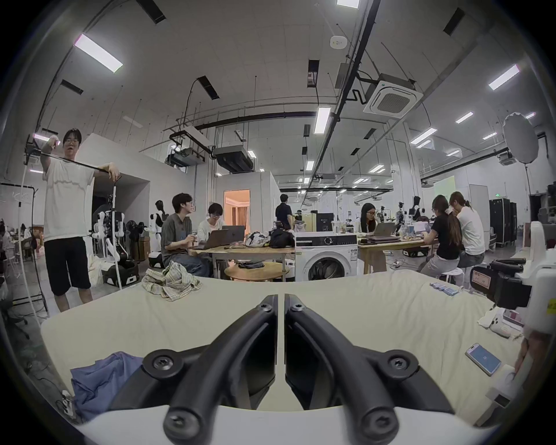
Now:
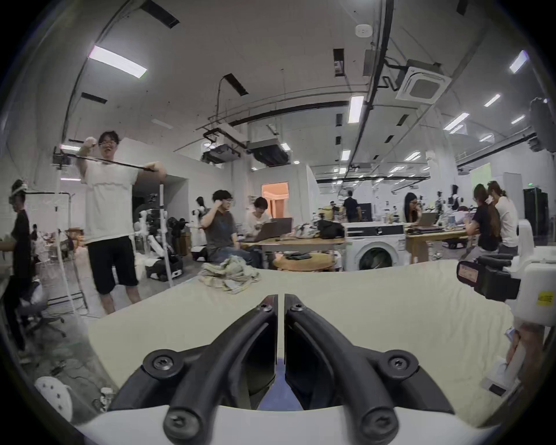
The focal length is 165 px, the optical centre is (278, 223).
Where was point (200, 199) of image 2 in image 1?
[159, 203]
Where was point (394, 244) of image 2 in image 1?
[346, 253]
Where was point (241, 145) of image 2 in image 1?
[206, 149]
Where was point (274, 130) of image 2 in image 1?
[242, 136]
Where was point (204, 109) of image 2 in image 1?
[174, 110]
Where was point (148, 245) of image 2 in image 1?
[106, 249]
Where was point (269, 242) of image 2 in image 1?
[218, 250]
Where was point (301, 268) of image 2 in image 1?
[251, 277]
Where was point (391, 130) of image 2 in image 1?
[357, 143]
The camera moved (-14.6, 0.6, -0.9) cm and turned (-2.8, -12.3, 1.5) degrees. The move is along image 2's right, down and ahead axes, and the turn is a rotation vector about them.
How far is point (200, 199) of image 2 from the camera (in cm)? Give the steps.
Match in image 1: (159, 203)
Lens distortion: too large to triangulate
Depth ≈ 364.7 cm
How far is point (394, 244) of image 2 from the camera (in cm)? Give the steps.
Match in image 1: (346, 253)
Lens distortion: too large to triangulate
Depth ≈ 125.9 cm
